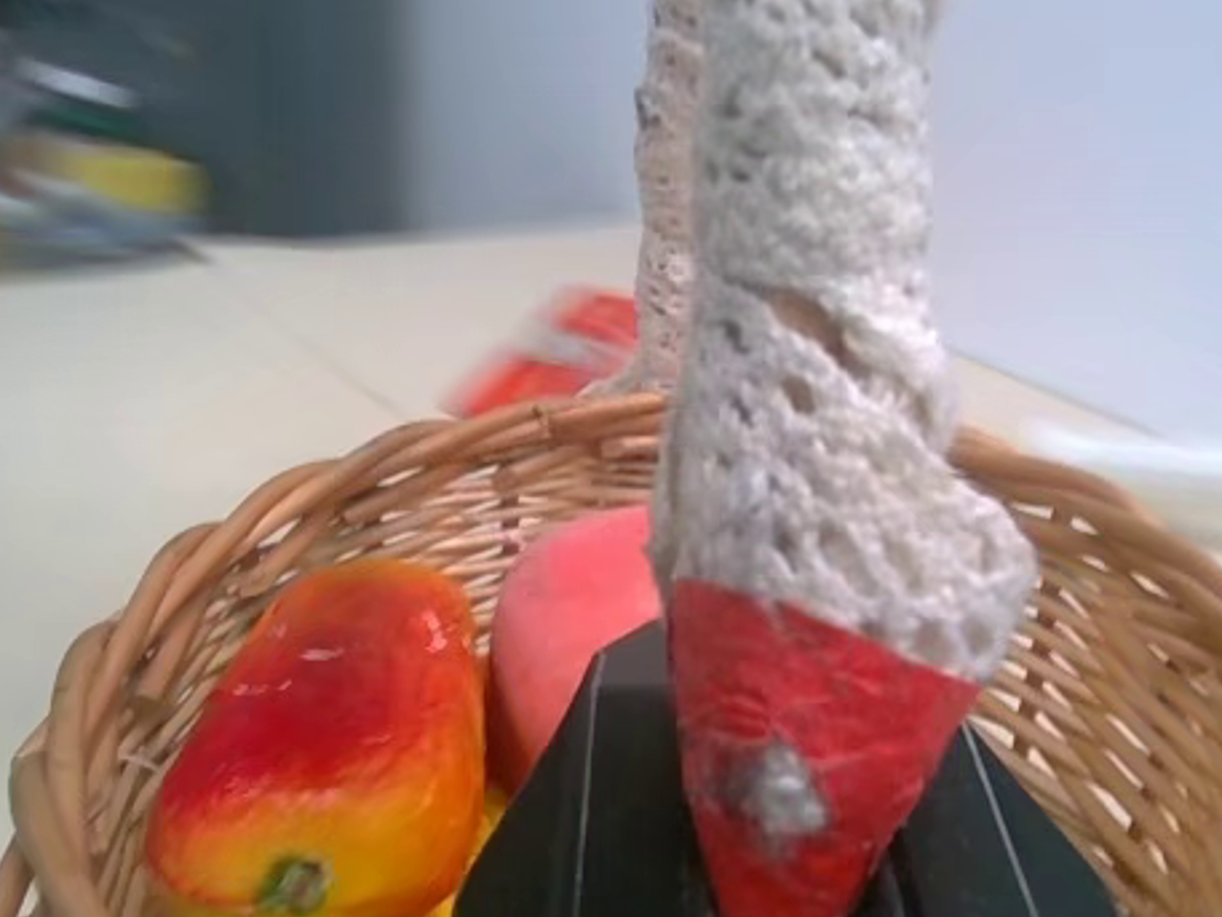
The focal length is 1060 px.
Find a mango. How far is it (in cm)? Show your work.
Pixel: (316, 808)
Endpoints: (180, 753), (482, 753)
Size in the image = 482 - 180 = 302 px
Real size ≈ 4.6 cm
Depth = focal length * real size / size in the image = 1060 * 4.6 / 302 = 16.1 cm
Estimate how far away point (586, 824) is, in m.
0.063
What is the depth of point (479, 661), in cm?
20.4
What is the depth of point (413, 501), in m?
0.234
